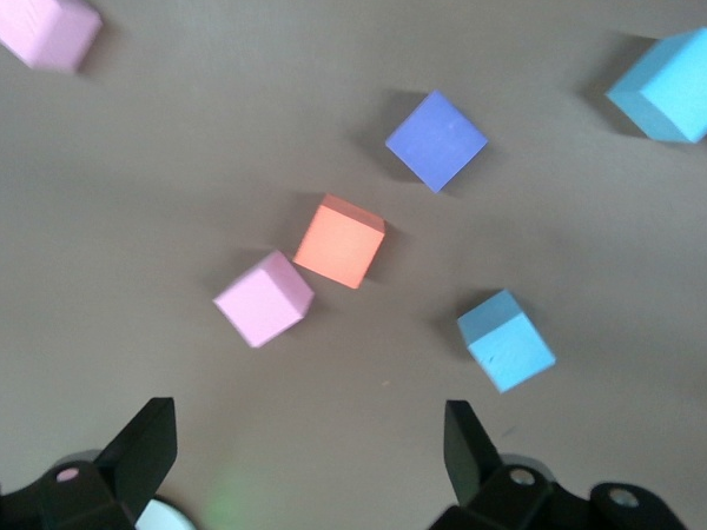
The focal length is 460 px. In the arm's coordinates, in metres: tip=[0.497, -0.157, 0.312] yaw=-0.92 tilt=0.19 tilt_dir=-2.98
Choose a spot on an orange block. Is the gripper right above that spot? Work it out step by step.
Orange block: at (341, 242)
Going straight down, the gripper lands at: (352, 249)
Gap right in the picture ≈ -0.010 m
Gap up in the picture ≈ 0.007 m
Picture right, in the arm's axes = (cos(yaw), sin(yaw)) = (cos(-0.92), sin(-0.92)) = (0.606, -0.796)
Picture up, in the arm's axes = (-sin(yaw), cos(yaw)) = (0.796, 0.606)
Move = gap right * picture right + gap up * picture up = -0.010 * (0.606, -0.796) + 0.007 * (0.796, 0.606) = (0.000, 0.012) m
Target = tip + move = (0.497, -0.157) + (0.000, 0.012) = (0.497, -0.145) m
Distance to move = sqrt(0.000^2 + 0.012^2) = 0.012 m
Lined up (within 0.02 m)? 0.012 < 0.02, so yes
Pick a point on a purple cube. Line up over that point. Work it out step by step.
Purple cube: at (435, 141)
Going straight down, the gripper lands at: (352, 249)
Gap right in the picture ≈ 0.070 m
Gap up in the picture ≈ 0.092 m
Picture right, in the arm's axes = (cos(yaw), sin(yaw)) = (cos(-0.92), sin(-0.92)) = (0.606, -0.796)
Picture up, in the arm's axes = (-sin(yaw), cos(yaw)) = (0.796, 0.606)
Move = gap right * picture right + gap up * picture up = 0.070 * (0.606, -0.796) + 0.092 * (0.796, 0.606) = (0.116, 0.000) m
Target = tip + move = (0.497, -0.157) + (0.116, 0.000) = (0.613, -0.157) m
Distance to move = sqrt(0.116^2 + 0.000^2) = 0.116 m
Lined up before the move (within 0.02 m)? 0.116 >= 0.02, so no
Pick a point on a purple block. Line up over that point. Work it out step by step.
Purple block: at (268, 299)
Going straight down, the gripper lands at: (352, 249)
Gap right in the picture ≈ -0.080 m
Gap up in the picture ≈ -0.049 m
Picture right, in the arm's axes = (cos(yaw), sin(yaw)) = (cos(-0.92), sin(-0.92)) = (0.606, -0.796)
Picture up, in the arm's axes = (-sin(yaw), cos(yaw)) = (0.796, 0.606)
Move = gap right * picture right + gap up * picture up = -0.080 * (0.606, -0.796) + (-0.049) * (0.796, 0.606) = (-0.087, 0.034) m
Target = tip + move = (0.497, -0.157) + (-0.087, 0.034) = (0.410, -0.123) m
Distance to move = sqrt((-0.087)^2 + 0.034^2) = 0.093 m
Lined up before the move (within 0.02 m)? 0.093 >= 0.02, so no
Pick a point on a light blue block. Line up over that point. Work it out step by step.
Light blue block: at (503, 340)
Going straight down, the gripper lands at: (352, 249)
Gap right in the picture ≈ 0.139 m
Gap up in the picture ≈ -0.087 m
Picture right, in the arm's axes = (cos(yaw), sin(yaw)) = (cos(-0.92), sin(-0.92)) = (0.606, -0.796)
Picture up, in the arm's axes = (-sin(yaw), cos(yaw)) = (0.796, 0.606)
Move = gap right * picture right + gap up * picture up = 0.139 * (0.606, -0.796) + (-0.087) * (0.796, 0.606) = (0.015, -0.163) m
Target = tip + move = (0.497, -0.157) + (0.015, -0.163) = (0.512, -0.320) m
Distance to move = sqrt(0.015^2 + (-0.163)^2) = 0.164 m
Lined up before the move (within 0.02 m)? 0.164 >= 0.02, so no
